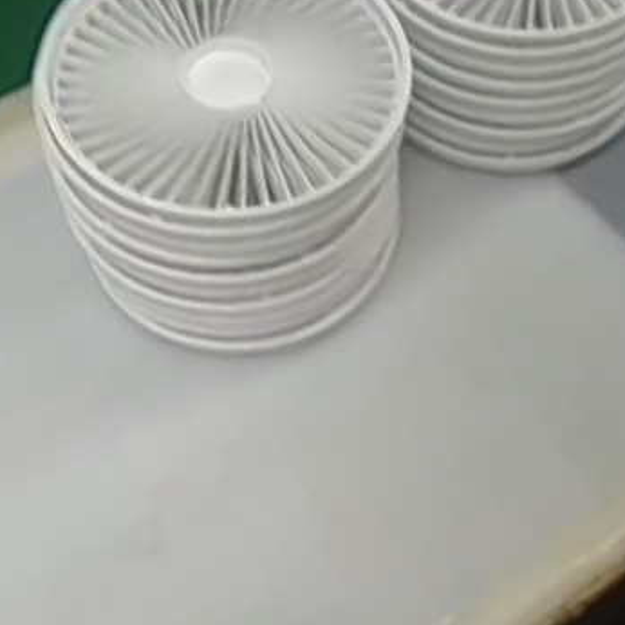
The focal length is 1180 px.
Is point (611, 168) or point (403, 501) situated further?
point (611, 168)

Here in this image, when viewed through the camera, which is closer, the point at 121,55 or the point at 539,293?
the point at 121,55

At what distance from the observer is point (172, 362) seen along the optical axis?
488 mm

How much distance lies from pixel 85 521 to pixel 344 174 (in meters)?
0.166

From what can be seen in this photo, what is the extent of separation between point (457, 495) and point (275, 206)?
14.0 centimetres

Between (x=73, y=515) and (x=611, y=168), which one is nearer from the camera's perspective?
(x=73, y=515)

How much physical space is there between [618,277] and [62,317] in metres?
0.234

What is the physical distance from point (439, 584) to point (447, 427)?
0.063 metres

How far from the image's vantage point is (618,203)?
521mm

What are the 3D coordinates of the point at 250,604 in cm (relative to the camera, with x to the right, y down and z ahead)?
(-2.3, 10.6, 43.5)

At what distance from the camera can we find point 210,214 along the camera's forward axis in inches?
15.67

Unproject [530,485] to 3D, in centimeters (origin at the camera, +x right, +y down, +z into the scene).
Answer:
(8.4, 6.7, 46.0)

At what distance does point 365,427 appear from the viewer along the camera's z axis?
473 mm

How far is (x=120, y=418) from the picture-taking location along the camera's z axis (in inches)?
18.54

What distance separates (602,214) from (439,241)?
0.073 metres

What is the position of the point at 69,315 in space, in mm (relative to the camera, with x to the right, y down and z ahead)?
(-101, 1, 492)

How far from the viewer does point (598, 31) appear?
46.5 centimetres

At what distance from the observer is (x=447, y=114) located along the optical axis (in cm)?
50.0

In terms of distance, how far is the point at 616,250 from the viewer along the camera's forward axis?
0.507 m

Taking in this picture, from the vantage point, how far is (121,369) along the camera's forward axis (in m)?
0.484

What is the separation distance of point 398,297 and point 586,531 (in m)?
0.123
